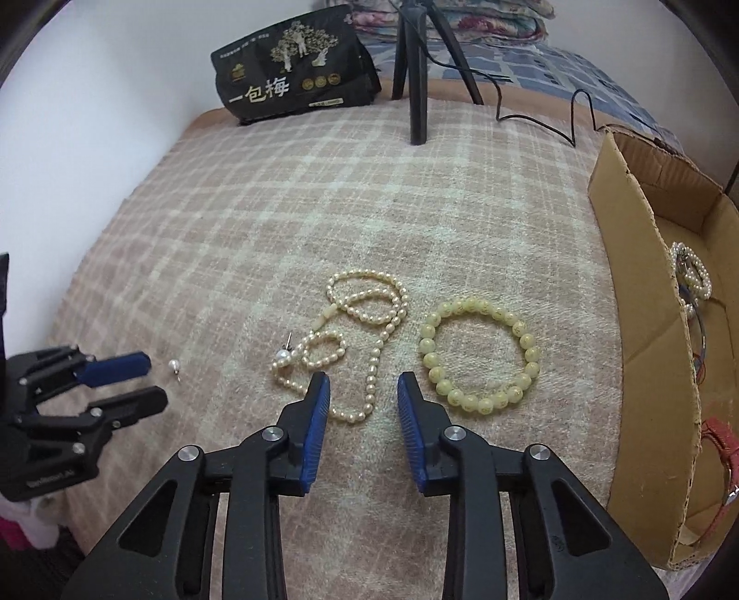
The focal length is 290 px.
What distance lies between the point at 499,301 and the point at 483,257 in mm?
30

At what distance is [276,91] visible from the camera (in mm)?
295

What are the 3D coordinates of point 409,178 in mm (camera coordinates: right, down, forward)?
(36, -99, 202)

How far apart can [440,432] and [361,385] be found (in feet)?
0.200

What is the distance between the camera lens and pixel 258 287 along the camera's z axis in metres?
0.178

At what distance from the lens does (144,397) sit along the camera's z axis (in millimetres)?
122

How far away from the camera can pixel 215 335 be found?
167 mm

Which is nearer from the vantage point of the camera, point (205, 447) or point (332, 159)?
point (205, 447)

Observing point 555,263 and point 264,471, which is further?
point 555,263

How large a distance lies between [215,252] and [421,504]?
22.3 cm

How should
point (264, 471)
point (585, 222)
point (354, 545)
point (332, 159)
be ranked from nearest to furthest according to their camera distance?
point (264, 471), point (354, 545), point (585, 222), point (332, 159)

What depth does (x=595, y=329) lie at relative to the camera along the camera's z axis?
11.8 cm

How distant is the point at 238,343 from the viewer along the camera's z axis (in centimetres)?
16.0

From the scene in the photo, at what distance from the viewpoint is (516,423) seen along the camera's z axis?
10.8 cm

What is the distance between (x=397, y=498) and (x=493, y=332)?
9.2cm

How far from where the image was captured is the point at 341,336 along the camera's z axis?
0.478ft

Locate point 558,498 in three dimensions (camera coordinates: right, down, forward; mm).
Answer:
(52, 51, 49)
